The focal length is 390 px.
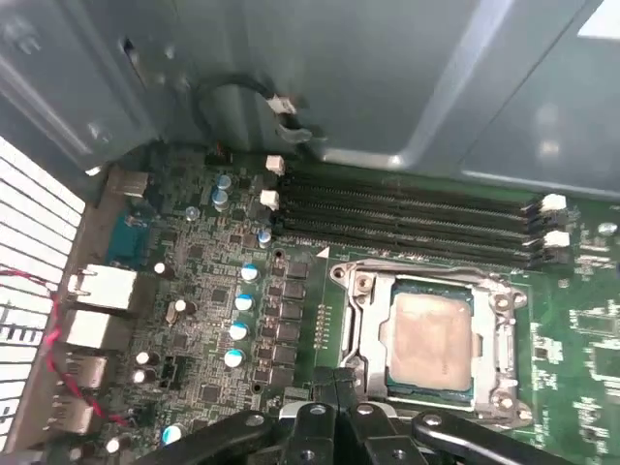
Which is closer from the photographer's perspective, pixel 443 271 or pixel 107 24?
pixel 107 24

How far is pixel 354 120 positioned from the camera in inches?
7.37

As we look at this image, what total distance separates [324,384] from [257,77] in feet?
0.416

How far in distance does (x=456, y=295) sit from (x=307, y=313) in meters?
0.072

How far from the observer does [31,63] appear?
10.9 cm

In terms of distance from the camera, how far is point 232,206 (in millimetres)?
195

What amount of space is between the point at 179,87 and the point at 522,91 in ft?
0.469

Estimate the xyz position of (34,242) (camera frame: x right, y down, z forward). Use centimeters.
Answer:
(-9.9, 0.2, 13.8)

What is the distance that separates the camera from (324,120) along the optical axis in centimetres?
18.8

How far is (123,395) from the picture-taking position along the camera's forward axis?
0.164 m

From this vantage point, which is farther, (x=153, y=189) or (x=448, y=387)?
(x=153, y=189)

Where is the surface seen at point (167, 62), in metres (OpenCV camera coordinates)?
(-0.057, -0.071, 0.155)

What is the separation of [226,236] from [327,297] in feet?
0.191

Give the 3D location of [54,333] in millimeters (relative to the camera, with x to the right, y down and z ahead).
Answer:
(-99, 38, 149)

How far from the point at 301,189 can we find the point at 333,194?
17 mm

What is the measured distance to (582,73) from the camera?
13.9cm

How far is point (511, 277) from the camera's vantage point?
0.614 feet

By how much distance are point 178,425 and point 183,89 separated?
14.7 centimetres

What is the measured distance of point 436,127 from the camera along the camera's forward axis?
0.181 m

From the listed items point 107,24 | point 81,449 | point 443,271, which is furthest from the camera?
point 443,271

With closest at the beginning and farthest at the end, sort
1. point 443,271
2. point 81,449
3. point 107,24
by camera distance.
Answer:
point 107,24
point 81,449
point 443,271

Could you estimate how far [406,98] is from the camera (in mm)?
168
